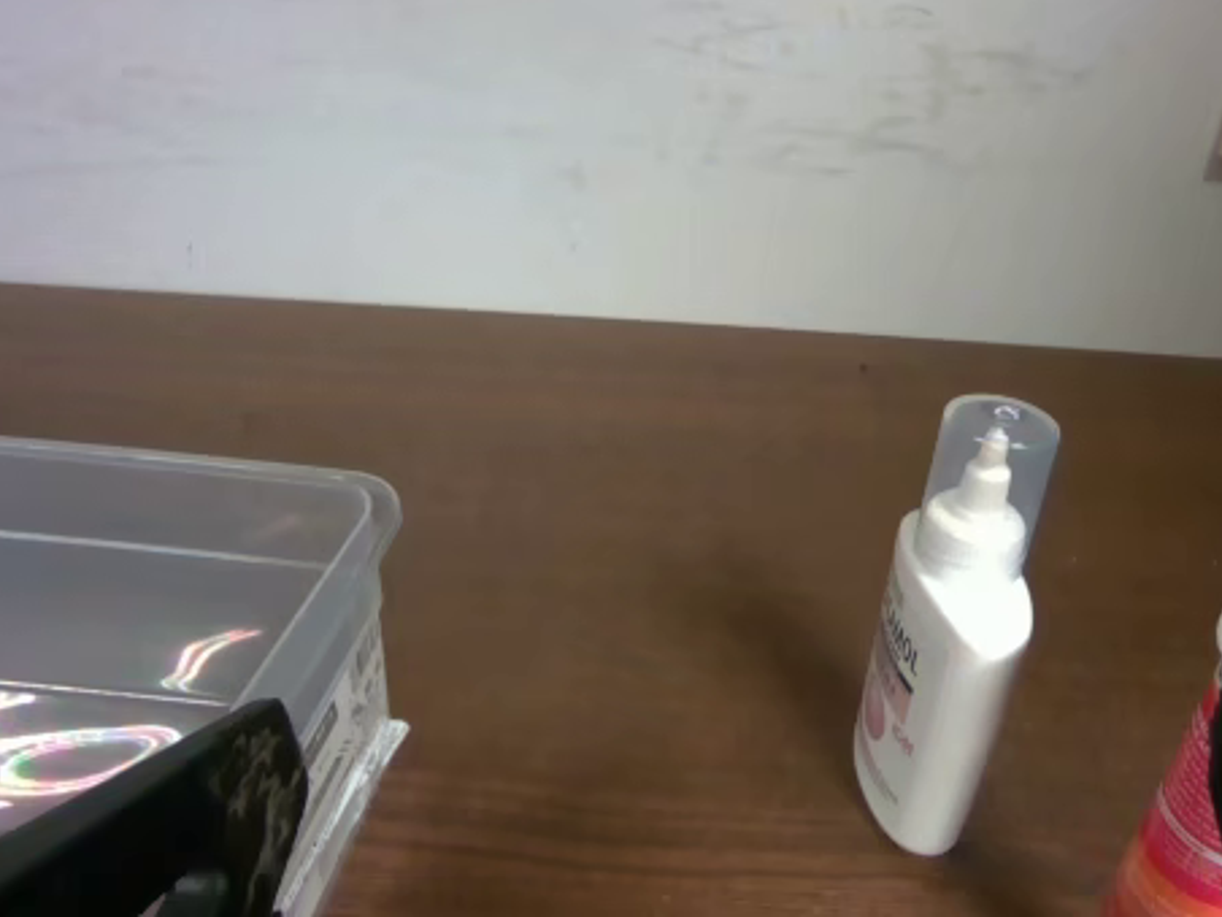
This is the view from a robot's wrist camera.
Prompt: To slide the bottle at (x=958, y=607) toward the centre of the photo, which side of it should you push on, left or right?
A) left
B) right
Response: B

Prompt: To centre the bottle at (x=958, y=607), which direction would be productive to pan, left or right?
A) left
B) right
Response: B

